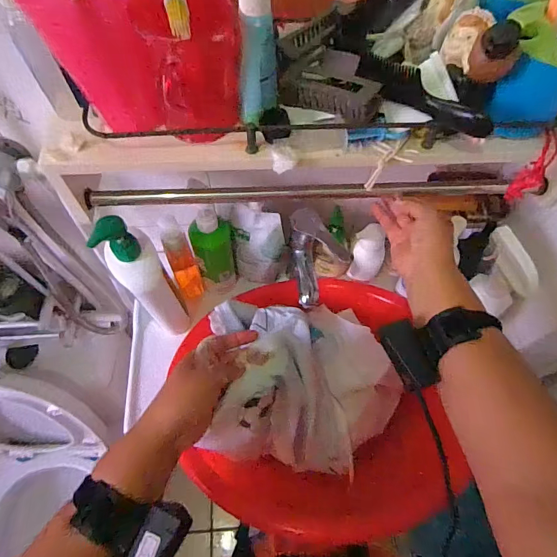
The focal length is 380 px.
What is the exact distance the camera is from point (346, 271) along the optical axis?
706 mm

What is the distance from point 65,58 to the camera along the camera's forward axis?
1.047 feet

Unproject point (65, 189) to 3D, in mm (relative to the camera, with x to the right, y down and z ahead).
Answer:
(-221, -92, 395)

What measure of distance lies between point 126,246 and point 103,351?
49.0cm

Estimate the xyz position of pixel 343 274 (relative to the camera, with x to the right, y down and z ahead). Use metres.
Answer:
(0.123, -0.007, 0.716)

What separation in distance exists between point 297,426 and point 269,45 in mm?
424

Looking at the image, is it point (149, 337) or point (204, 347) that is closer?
point (204, 347)

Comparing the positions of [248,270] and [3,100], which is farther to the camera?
[248,270]

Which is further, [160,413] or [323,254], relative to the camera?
[323,254]

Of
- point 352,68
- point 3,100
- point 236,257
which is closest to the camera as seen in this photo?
point 352,68

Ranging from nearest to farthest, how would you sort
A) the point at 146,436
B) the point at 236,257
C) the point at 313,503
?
the point at 146,436 < the point at 313,503 < the point at 236,257

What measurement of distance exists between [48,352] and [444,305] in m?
0.82

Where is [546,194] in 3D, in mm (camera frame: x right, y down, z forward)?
(346, -108, 492)

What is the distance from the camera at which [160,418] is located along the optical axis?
1.125 ft

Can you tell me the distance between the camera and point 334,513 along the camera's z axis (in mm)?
488

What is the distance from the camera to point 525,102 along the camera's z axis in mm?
376

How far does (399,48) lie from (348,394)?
17.80 inches

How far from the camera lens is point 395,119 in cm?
39.5

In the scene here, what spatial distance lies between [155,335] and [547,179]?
2.037 ft

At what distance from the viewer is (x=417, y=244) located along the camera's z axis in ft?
1.42

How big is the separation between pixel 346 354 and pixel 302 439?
17.1cm

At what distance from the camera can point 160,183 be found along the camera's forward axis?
19.50 inches

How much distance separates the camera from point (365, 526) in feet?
1.52
